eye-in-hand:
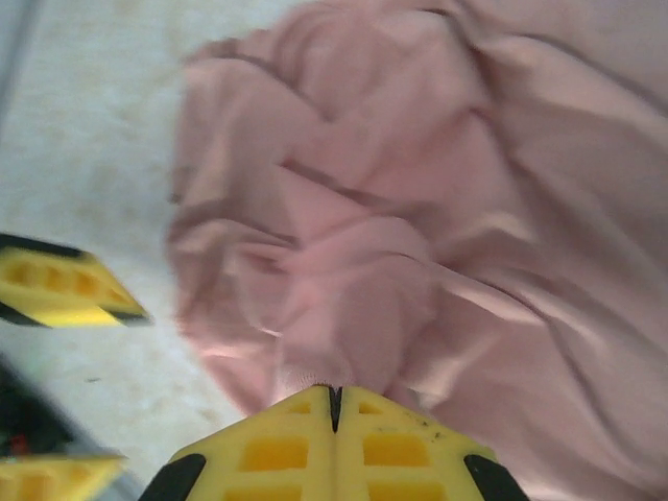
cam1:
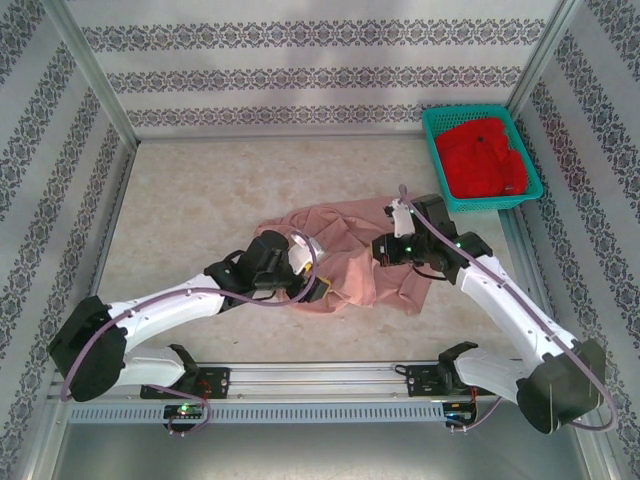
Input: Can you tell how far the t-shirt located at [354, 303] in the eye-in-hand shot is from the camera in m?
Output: 0.225
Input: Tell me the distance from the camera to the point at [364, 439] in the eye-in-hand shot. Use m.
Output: 0.070
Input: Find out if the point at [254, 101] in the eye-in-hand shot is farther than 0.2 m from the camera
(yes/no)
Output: Yes.
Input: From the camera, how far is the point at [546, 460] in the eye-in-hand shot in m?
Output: 0.212
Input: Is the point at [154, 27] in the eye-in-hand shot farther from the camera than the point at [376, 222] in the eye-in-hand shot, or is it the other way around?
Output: point at [154, 27] in the eye-in-hand shot
